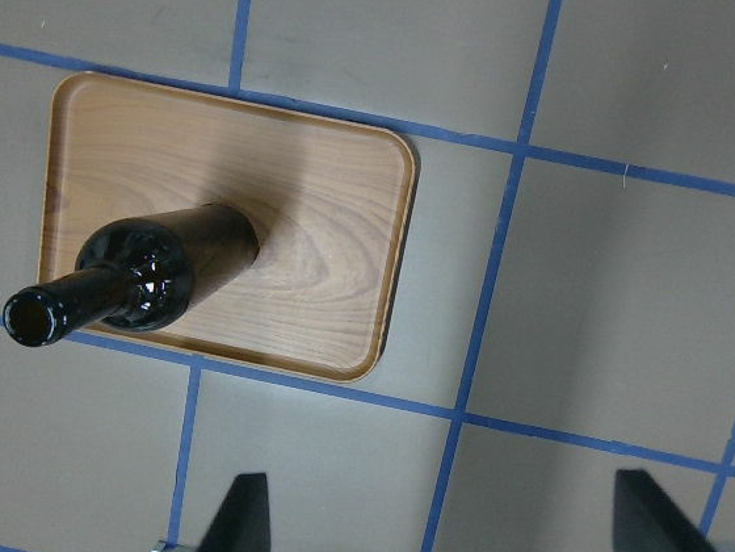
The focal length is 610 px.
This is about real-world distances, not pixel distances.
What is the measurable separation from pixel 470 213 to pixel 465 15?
15.7 centimetres

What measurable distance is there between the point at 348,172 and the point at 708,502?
436 millimetres

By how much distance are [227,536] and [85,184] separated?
483 millimetres

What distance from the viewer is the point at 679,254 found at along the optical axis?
0.495 m

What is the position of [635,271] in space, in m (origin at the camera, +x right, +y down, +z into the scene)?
(0.226, -0.004, 0.502)

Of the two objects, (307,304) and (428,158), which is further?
(307,304)

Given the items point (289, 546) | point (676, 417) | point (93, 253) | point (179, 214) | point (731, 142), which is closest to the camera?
point (93, 253)

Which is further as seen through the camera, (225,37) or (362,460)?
(362,460)

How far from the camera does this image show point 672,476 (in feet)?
1.757

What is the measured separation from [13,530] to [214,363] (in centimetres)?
28.0

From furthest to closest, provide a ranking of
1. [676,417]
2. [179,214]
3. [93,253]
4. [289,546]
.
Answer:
[289,546] > [676,417] > [179,214] > [93,253]

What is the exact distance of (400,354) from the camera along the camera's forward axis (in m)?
0.538

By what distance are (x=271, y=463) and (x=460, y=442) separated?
0.581ft

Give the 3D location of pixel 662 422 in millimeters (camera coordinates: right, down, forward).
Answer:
(260, 129, 526)

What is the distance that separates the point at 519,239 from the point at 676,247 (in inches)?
5.11

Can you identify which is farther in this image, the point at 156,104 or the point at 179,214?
the point at 156,104

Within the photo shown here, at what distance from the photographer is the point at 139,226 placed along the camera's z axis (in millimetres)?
375

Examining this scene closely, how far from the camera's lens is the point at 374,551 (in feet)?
1.909

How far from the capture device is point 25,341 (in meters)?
0.293

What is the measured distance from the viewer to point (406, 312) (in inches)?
20.84

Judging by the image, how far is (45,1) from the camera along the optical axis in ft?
1.661

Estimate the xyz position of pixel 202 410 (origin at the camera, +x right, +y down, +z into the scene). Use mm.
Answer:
(-152, 124, 569)

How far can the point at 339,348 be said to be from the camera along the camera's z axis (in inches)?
21.28
